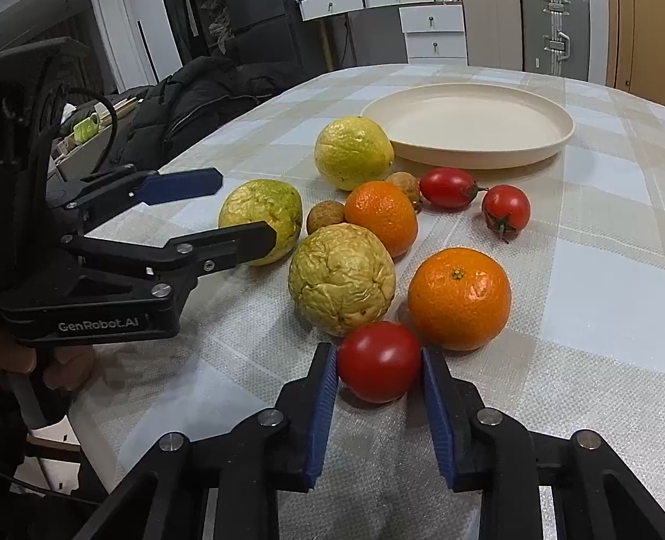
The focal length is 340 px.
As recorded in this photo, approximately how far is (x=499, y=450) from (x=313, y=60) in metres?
2.51

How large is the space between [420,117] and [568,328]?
0.27 m

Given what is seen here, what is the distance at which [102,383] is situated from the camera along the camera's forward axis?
0.17 m

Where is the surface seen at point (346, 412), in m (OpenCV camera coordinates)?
(0.005, 0.057, 0.126)

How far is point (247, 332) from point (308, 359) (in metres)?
0.04

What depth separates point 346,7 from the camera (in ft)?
5.20

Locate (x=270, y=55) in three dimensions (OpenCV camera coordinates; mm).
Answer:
(-503, -1549, 2041)

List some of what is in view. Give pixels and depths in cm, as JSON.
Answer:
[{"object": "dark jacket", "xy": [188, 99], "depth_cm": 73.2}, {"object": "red tomato", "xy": [379, 362], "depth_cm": 11.0}]

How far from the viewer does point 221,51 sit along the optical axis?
7.524 ft

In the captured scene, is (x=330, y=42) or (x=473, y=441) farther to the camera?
(x=330, y=42)

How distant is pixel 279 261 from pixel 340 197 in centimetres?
7.2

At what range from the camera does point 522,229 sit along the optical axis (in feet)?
0.54

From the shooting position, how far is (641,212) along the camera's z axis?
15.9cm

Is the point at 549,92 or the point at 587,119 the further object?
the point at 549,92

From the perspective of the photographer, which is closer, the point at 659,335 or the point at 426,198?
the point at 659,335

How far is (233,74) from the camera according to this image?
2.765ft

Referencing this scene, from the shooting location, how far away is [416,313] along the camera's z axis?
0.419ft

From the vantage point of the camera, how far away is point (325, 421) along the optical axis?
3.59 inches
